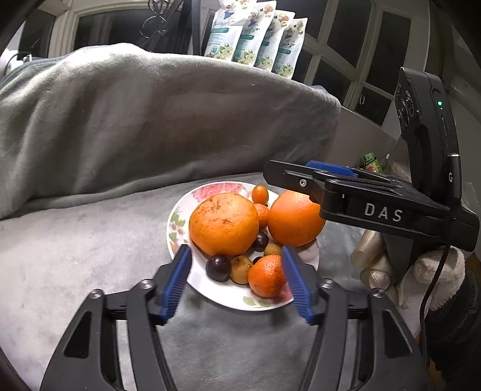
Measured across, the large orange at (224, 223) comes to 2.8 inches.
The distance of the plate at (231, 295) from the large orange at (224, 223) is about 2.6 inches.
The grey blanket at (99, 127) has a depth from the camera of 6.7 inches.
